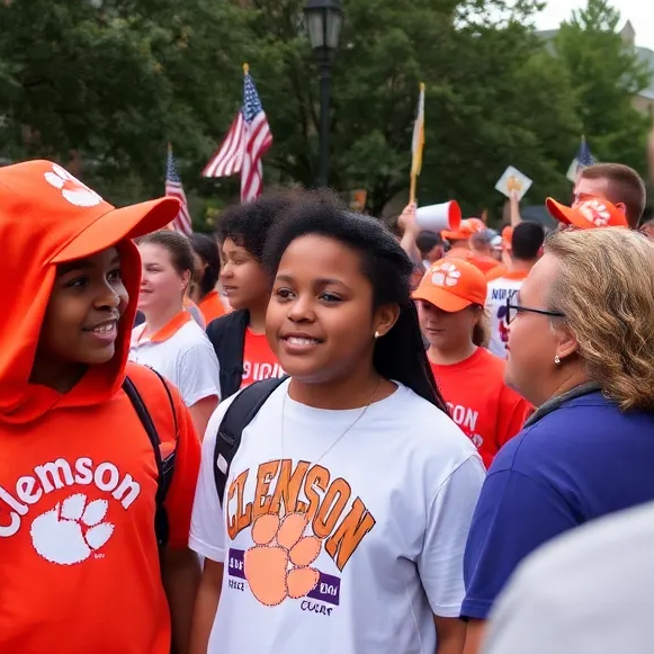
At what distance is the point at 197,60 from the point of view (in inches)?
955

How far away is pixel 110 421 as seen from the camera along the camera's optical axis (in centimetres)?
286

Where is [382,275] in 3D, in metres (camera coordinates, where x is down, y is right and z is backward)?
(-0.13, 0.14, -3.00)

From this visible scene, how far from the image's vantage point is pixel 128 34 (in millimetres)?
21719

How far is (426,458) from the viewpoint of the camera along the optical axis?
8.91 feet

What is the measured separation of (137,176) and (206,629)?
22.7 metres

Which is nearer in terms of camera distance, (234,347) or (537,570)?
(537,570)

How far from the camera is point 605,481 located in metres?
2.27

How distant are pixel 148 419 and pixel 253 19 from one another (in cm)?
2601

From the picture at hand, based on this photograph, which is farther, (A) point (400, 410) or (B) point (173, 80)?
(B) point (173, 80)

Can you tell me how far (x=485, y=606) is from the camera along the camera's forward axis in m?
2.28

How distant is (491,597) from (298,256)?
1083 millimetres

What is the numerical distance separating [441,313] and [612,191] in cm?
137

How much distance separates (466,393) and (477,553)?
116 inches

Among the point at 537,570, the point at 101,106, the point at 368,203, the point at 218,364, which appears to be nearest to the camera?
the point at 537,570

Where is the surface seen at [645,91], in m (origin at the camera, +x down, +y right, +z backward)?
(-11.02, 14.91, -55.26)

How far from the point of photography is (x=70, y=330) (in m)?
2.83

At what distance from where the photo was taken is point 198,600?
2922mm

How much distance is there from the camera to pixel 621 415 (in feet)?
7.71

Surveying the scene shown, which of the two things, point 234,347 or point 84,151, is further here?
point 84,151

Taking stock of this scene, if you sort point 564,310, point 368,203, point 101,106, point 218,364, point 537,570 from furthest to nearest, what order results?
point 368,203, point 101,106, point 218,364, point 564,310, point 537,570

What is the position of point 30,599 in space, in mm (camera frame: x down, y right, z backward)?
(611, -664, -2631)

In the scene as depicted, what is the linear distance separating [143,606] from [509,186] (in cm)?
1282
